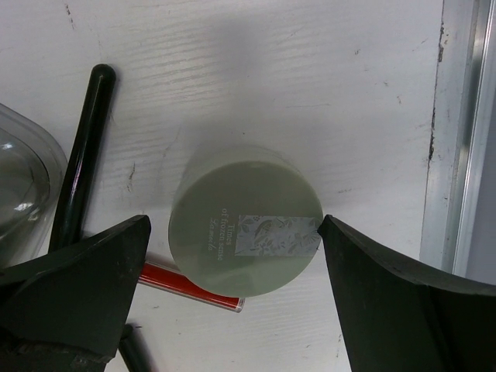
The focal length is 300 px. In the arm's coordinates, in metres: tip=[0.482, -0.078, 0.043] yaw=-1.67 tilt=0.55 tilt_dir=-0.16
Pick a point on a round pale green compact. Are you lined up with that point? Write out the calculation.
Round pale green compact: at (246, 233)
Going straight down, the gripper lands at: (235, 224)
Offset right in the image ≈ 0.005 m
Offset up in the image ≈ -0.004 m
Image right, in the arm's axes = (cos(yaw), sin(yaw)) = (cos(-1.67), sin(-1.67)) = (-0.099, -0.995)
Image up, in the arm's axes = (-sin(yaw), cos(yaw)) = (0.995, -0.099)
Move = offset right * image right + offset up * image up = 0.005 * (-0.099, -0.995) + (-0.004) * (0.995, -0.099) = (-0.004, -0.005) m
Goal = tip + move = (0.482, -0.078) + (-0.004, -0.005) = (0.478, -0.083) m
Length of the move = sqrt((-0.004)^2 + (-0.005)^2) = 0.006 m
Lined up (within 0.02 m)? 0.006 < 0.02, so yes
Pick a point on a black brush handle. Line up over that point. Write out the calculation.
Black brush handle: at (81, 163)
Going straight down, the gripper lands at: (235, 224)
Offset right in the image ≈ -0.077 m
Offset up in the image ≈ 0.027 m
Image right, in the arm's axes = (cos(yaw), sin(yaw)) = (cos(-1.67), sin(-1.67)) = (-0.099, -0.995)
Image up, in the arm's axes = (-sin(yaw), cos(yaw)) = (0.995, -0.099)
Move = offset right * image right + offset up * image up = -0.077 * (-0.099, -0.995) + 0.027 * (0.995, -0.099) = (0.034, 0.074) m
Goal = tip + move = (0.482, -0.078) + (0.034, 0.074) = (0.516, -0.004) m
Length of the move = sqrt(0.034^2 + 0.074^2) = 0.081 m
Already lined up (within 0.02 m)? 0.081 >= 0.02, so no
